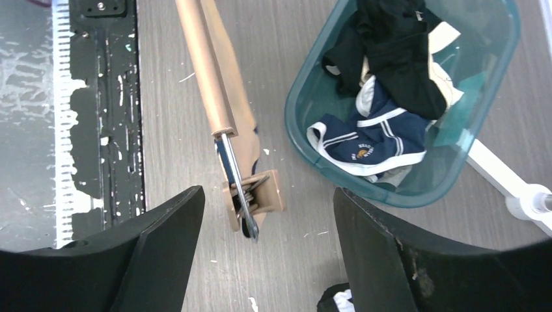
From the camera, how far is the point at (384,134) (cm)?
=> 41.0 centimetres
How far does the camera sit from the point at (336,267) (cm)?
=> 43.0 centimetres
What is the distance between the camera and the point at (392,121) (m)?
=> 0.406 metres
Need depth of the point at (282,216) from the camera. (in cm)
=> 43.5 centimetres
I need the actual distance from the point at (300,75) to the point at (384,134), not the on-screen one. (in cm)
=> 15.1 centimetres
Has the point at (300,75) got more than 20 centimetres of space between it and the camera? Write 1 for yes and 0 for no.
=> 1
